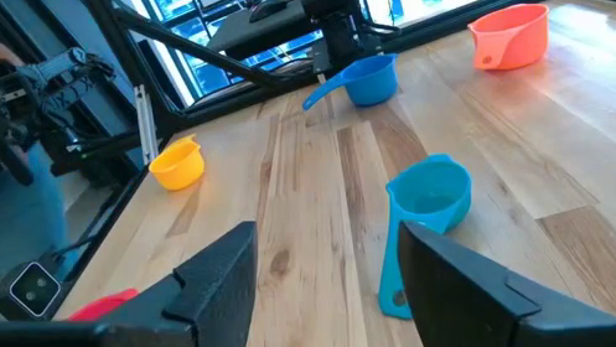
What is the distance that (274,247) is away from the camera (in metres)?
0.37

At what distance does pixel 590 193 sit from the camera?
292mm

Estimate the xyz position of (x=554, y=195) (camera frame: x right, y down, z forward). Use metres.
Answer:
(0.183, 0.016, 0.303)

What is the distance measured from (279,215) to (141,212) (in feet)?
0.74

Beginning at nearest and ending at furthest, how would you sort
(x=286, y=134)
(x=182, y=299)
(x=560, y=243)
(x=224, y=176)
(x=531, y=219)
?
(x=182, y=299) → (x=560, y=243) → (x=531, y=219) → (x=224, y=176) → (x=286, y=134)

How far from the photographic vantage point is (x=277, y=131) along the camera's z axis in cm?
59.9

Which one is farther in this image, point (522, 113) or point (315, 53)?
point (315, 53)

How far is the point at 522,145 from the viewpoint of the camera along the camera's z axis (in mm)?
366

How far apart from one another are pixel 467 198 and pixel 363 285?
0.322 feet

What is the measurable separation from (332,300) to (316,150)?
0.789 ft

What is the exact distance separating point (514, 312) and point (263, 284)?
11.38 inches

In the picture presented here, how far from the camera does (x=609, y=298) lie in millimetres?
227

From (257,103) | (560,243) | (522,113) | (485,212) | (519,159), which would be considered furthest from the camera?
(257,103)

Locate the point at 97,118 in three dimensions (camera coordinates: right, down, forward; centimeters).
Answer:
(-146.8, -38.4, 272.7)

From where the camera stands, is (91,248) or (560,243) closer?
(560,243)

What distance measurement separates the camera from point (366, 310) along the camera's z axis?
27.7 cm

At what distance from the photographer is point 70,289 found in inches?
16.94

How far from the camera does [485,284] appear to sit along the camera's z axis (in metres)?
0.07

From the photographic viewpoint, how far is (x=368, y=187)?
39.7 centimetres

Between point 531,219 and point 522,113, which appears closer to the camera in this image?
point 531,219

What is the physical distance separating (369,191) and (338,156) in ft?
0.29

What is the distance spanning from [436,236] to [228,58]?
671 millimetres

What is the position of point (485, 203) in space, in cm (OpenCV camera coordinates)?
(13.9, 2.4, 32.1)
